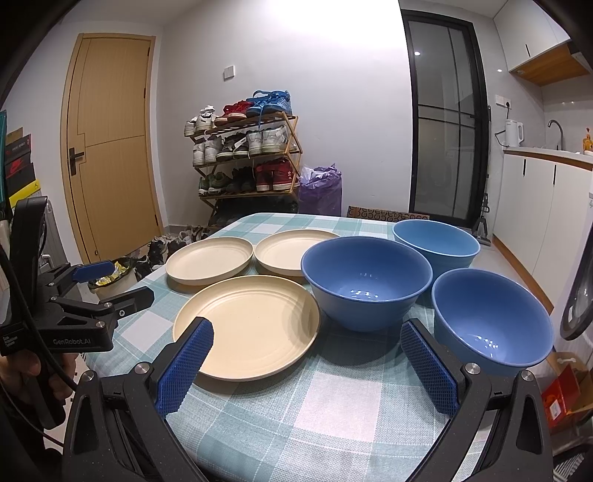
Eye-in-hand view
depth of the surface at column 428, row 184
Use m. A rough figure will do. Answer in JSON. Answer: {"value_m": 1.7}
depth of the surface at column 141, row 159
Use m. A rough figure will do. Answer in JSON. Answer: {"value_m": 1.5}
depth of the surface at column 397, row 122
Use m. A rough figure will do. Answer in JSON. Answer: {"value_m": 1.0}
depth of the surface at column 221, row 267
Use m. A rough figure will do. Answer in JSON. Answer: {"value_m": 0.4}
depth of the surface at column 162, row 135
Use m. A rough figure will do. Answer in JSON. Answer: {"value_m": 1.6}
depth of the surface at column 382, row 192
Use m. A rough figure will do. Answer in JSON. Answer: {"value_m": 1.2}
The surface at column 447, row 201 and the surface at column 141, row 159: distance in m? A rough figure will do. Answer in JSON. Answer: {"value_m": 2.8}
